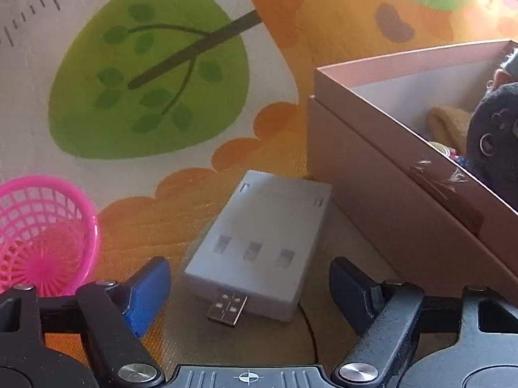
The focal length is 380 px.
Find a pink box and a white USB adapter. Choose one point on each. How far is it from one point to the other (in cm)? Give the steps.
Pink box: at (445, 232), depth ≈ 12.4 cm
White USB adapter: at (250, 264), depth ≈ 15.4 cm
Gap across the image ≈ 7.4 cm
Depth gap = 15.4 − 12.4 = 3.0 cm
Distance = √(gap across the image² + depth gap²) = √(7.4² + 3.0²) = 8.0 cm
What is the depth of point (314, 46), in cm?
27.7
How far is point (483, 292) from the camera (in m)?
0.08
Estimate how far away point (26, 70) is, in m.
0.26
